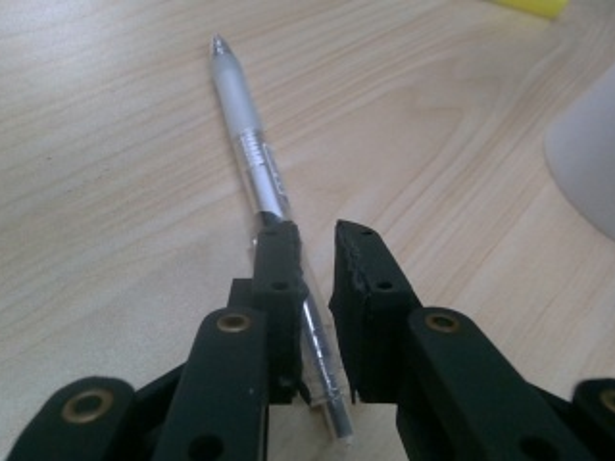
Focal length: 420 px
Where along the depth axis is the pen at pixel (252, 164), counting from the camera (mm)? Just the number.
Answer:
141
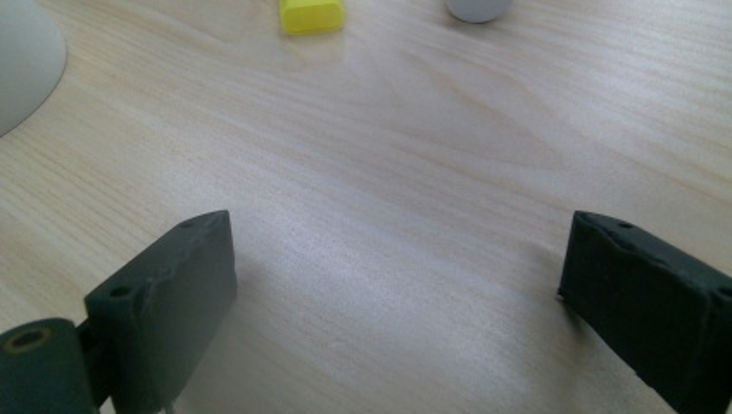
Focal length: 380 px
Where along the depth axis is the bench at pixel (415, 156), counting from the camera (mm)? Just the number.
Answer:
119
